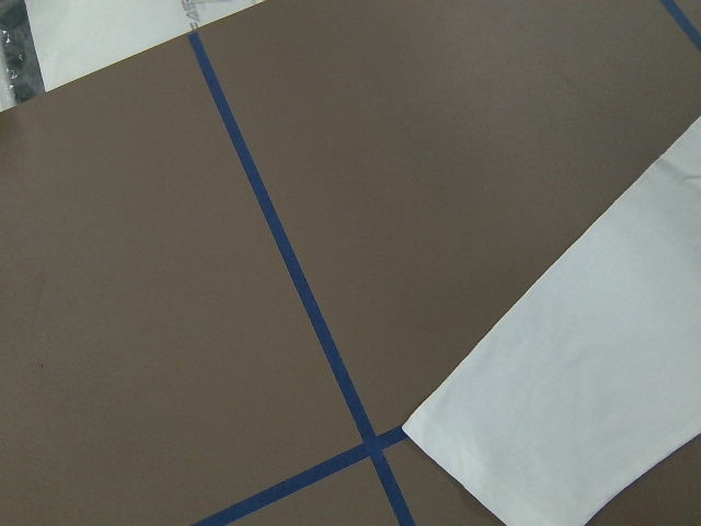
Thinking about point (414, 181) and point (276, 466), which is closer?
point (276, 466)

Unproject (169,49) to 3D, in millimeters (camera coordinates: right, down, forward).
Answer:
(-166, -197, 464)

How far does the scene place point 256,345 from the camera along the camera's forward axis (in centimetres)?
38.5

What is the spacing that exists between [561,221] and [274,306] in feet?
0.77

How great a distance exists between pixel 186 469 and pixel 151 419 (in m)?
0.04

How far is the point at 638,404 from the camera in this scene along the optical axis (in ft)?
1.18

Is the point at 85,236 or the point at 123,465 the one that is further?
the point at 85,236

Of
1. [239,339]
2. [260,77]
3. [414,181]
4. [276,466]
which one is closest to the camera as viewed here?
[276,466]

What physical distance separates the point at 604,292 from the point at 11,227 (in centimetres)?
47.7

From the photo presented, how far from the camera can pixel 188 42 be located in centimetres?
46.6

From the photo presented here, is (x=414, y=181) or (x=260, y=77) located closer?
(x=414, y=181)

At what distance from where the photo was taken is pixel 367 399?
0.37 m

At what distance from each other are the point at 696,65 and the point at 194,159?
43.6cm

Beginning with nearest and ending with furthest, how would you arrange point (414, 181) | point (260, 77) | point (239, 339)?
point (239, 339), point (414, 181), point (260, 77)

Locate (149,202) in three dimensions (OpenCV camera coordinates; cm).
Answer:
(-16.7, -5.3, 42.2)

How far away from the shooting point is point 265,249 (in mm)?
406

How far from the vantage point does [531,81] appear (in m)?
0.44

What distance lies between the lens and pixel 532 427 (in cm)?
35.9

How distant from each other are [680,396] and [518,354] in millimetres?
115

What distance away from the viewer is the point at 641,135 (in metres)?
0.42

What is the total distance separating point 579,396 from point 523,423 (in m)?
0.05

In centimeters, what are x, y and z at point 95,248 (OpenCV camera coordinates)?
(-20.7, -1.4, 41.3)

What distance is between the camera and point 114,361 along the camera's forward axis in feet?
1.27
